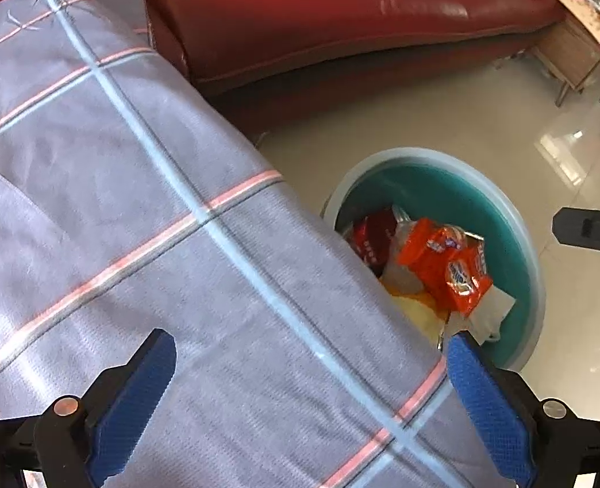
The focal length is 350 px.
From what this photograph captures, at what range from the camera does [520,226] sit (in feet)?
1.009

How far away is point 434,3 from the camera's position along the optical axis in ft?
1.969

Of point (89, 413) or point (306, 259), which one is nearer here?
point (89, 413)

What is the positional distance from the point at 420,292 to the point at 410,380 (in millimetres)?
135

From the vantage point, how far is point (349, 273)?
0.184 meters

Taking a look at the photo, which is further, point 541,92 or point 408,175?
point 541,92

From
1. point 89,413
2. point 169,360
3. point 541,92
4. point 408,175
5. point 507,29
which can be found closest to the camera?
point 89,413

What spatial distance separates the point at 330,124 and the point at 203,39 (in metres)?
0.531

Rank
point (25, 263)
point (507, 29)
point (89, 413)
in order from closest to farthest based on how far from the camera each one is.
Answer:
1. point (89, 413)
2. point (25, 263)
3. point (507, 29)

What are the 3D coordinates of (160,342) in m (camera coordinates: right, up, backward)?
(-0.044, -0.031, -0.102)

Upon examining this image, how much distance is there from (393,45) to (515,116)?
2.858ft

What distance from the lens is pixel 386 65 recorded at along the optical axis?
693 millimetres

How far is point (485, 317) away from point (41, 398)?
35.9cm

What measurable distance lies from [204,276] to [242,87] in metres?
0.426

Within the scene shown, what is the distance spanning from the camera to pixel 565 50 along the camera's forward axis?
1.132 meters

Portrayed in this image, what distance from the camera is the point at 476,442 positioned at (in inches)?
6.11

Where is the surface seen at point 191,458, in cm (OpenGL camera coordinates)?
(-4.8, -9.5, -13.0)

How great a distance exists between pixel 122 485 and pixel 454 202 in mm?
373

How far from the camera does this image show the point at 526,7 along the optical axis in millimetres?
864

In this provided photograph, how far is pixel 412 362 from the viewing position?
0.170 metres

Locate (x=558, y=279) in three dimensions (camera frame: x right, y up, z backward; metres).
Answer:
(0.772, -0.108, -0.848)

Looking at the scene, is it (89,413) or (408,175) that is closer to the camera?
(89,413)

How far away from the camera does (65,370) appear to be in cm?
13.2
